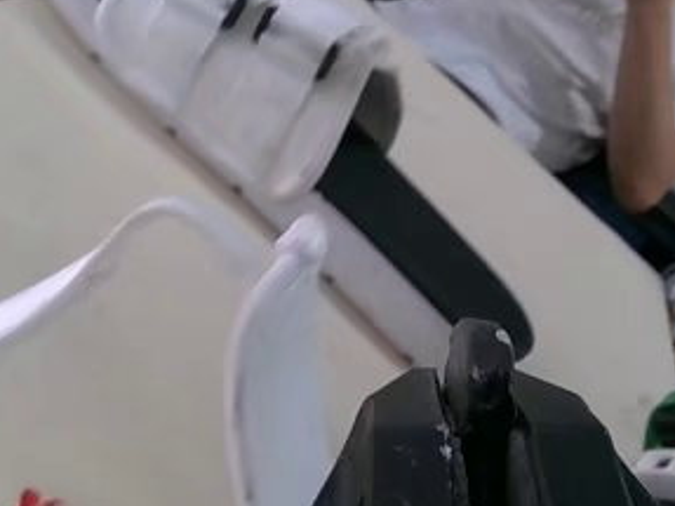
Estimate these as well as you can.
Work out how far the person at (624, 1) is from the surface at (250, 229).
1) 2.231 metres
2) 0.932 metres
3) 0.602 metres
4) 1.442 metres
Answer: 2
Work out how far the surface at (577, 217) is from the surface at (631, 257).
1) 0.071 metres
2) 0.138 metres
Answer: 1
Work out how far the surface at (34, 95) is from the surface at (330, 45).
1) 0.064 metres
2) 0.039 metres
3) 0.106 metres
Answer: 3
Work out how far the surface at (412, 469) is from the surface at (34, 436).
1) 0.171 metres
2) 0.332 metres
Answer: 1
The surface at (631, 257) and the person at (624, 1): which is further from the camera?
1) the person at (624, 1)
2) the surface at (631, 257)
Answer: 1
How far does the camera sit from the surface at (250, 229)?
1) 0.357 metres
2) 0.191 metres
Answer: 1
